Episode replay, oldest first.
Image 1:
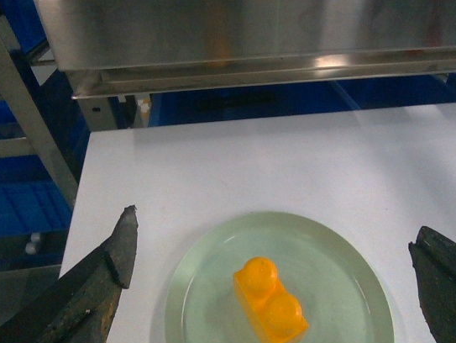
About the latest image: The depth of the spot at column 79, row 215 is 13.9 inches.
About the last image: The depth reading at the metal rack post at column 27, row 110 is 19.2 inches.
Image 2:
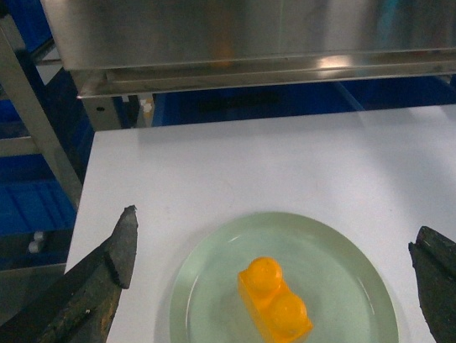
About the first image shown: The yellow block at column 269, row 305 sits 9.3 inches from the camera.
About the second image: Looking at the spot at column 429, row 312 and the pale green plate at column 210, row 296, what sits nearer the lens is the spot at column 429, row 312.
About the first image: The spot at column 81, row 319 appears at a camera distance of 3.0 inches.
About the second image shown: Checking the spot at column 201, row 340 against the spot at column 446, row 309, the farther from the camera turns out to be the spot at column 201, row 340.
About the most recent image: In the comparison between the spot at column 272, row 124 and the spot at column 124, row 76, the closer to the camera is the spot at column 124, row 76.
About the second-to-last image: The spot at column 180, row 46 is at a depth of 13.0 inches.
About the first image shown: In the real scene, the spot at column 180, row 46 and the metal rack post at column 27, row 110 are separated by 11.3 inches, point to point.
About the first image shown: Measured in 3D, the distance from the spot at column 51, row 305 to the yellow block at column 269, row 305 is 7.4 inches.
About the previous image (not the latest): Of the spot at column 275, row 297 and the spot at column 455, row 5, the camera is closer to the spot at column 275, row 297.
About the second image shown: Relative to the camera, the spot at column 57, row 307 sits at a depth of 2.8 inches.
